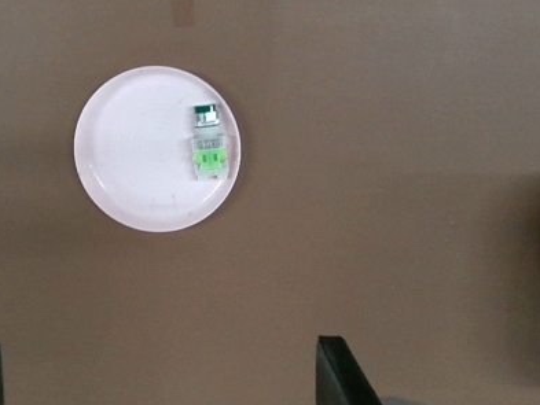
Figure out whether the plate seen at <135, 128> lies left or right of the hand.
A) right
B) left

B)

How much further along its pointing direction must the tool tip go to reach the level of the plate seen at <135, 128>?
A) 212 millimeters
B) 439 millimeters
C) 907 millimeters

B)

